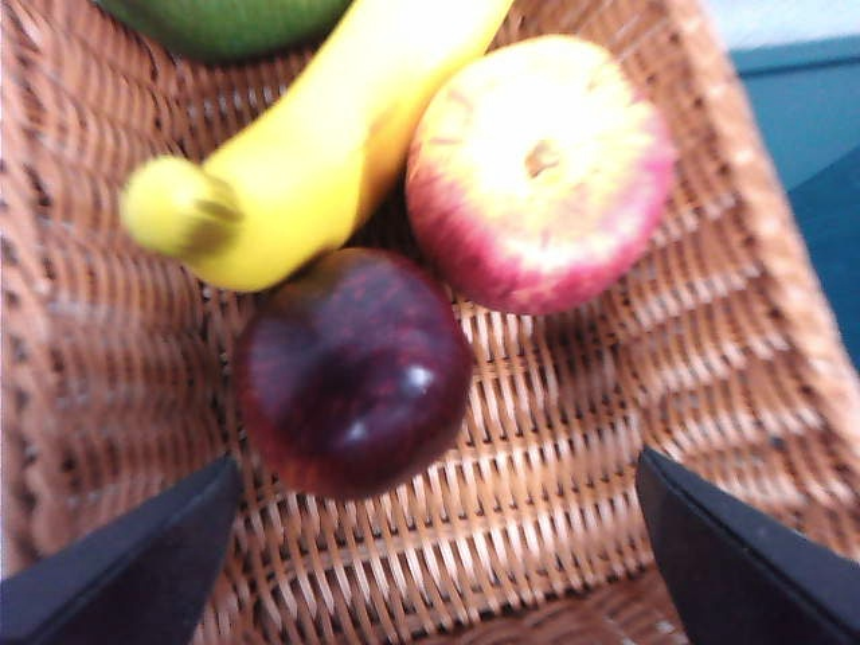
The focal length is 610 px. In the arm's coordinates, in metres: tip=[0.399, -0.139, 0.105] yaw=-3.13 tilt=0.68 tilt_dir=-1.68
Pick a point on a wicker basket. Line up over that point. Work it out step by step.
Wicker basket: at (578, 445)
Where the gripper would land: (421, 488)
Gap right in the picture ≈ 0.050 m
Gap up in the picture ≈ 0.014 m
Picture right, in the arm's axes = (cos(yaw), sin(yaw)) = (cos(-3.13), sin(-3.13)) = (-1.000, -0.012)
Picture up, in the arm's axes = (-sin(yaw), cos(yaw)) = (0.012, -1.000)
Move = gap right · picture right + gap up · picture up = 0.050 · (-1.000, -0.012) + 0.014 · (0.012, -1.000) = (-0.050, -0.015) m
Goal = tip + move = (0.399, -0.139) + (-0.050, -0.015) = (0.349, -0.154) m
Length of the move = √((-0.050)² + (-0.015)²) = 0.052 m
Already lined up (within 0.02 m)? 0.052 ≥ 0.02, so no
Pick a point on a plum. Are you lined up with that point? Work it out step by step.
Plum: at (352, 370)
Where the gripper would land: (421, 488)
Gap right in the picture ≈ -0.020 m
Gap up in the picture ≈ 0.021 m
Picture right, in the arm's axes = (cos(yaw), sin(yaw)) = (cos(-3.13), sin(-3.13)) = (-1.000, -0.012)
Picture up, in the arm's axes = (-sin(yaw), cos(yaw)) = (0.012, -1.000)
Move = gap right · picture right + gap up · picture up = -0.020 · (-1.000, -0.012) + 0.021 · (0.012, -1.000) = (0.020, -0.021) m
Goal = tip + move = (0.399, -0.139) + (0.020, -0.021) = (0.419, -0.160) m
Length of the move = √(0.020² + (-0.021)²) = 0.029 m
Lined up (within 0.02 m)? 0.029 ≥ 0.02, so no
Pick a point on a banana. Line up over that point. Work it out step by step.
Banana: at (303, 153)
Where the gripper would land: (421, 488)
Gap right in the picture ≈ -0.034 m
Gap up in the picture ≈ 0.075 m
Picture right, in the arm's axes = (cos(yaw), sin(yaw)) = (cos(-3.13), sin(-3.13)) = (-1.000, -0.012)
Picture up, in the arm's axes = (-sin(yaw), cos(yaw)) = (0.012, -1.000)
Move = gap right · picture right + gap up · picture up = -0.034 · (-1.000, -0.012) + 0.075 · (0.012, -1.000) = (0.035, -0.075) m
Goal = tip + move = (0.399, -0.139) + (0.035, -0.075) = (0.434, -0.214) m
Length of the move = √(0.035² + (-0.075)²) = 0.083 m
Already lined up (within 0.02 m)? 0.083 ≥ 0.02, so no
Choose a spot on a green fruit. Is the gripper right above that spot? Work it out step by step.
Green fruit: at (222, 20)
Where the gripper would land: (421, 488)
Gap right in the picture ≈ -0.063 m
Gap up in the picture ≈ 0.130 m
Picture right, in the arm's axes = (cos(yaw), sin(yaw)) = (cos(-3.13), sin(-3.13)) = (-1.000, -0.012)
Picture up, in the arm's axes = (-sin(yaw), cos(yaw)) = (0.012, -1.000)
Move = gap right · picture right + gap up · picture up = -0.063 · (-1.000, -0.012) + 0.130 · (0.012, -1.000) = (0.065, -0.129) m
Goal = tip + move = (0.399, -0.139) + (0.065, -0.129) = (0.464, -0.268) m
Length of the move = √(0.065² + (-0.129)²) = 0.144 m
Lined up (within 0.02 m)? 0.144 ≥ 0.02, so no
